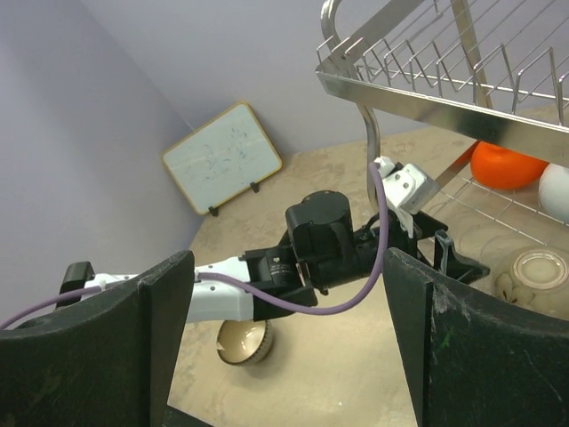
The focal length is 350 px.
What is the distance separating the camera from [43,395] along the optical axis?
61mm

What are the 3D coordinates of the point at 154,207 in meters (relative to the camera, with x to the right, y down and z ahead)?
(-0.380, -0.030, 0.972)

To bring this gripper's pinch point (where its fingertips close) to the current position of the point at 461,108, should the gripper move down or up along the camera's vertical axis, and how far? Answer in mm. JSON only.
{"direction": "up", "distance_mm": 96}

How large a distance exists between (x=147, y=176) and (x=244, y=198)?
0.904 feet

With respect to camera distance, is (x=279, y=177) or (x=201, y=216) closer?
(x=279, y=177)

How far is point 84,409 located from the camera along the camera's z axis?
7.2 centimetres

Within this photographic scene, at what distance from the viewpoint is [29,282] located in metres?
0.732

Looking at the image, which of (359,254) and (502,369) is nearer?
(502,369)

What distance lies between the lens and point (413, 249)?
1.300 feet

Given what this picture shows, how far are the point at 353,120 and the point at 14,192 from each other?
768mm

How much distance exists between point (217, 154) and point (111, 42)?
0.392m

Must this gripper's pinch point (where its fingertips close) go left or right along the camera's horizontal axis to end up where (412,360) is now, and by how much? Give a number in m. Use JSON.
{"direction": "right", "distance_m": 0.041}

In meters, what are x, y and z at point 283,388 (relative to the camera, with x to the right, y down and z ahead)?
(-0.013, 0.291, 0.594)

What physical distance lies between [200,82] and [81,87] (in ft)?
0.944

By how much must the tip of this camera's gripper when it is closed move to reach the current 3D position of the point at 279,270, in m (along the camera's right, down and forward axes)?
(-0.011, 0.044, 0.251)

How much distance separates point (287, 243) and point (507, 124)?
264mm

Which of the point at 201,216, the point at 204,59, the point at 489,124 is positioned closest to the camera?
the point at 489,124

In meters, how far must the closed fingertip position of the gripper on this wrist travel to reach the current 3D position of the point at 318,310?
0.224

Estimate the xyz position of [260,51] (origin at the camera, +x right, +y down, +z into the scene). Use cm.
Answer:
(-7.0, -38.7, 80.3)

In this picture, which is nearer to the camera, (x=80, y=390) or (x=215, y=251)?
(x=80, y=390)

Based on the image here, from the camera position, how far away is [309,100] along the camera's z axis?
864 mm

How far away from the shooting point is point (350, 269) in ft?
1.306

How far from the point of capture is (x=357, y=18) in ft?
2.215

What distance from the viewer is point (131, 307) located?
0.091 metres

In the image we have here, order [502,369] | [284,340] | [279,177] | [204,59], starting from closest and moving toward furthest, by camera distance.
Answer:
1. [502,369]
2. [284,340]
3. [204,59]
4. [279,177]

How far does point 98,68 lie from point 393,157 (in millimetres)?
763

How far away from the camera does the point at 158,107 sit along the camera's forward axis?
1.002 metres
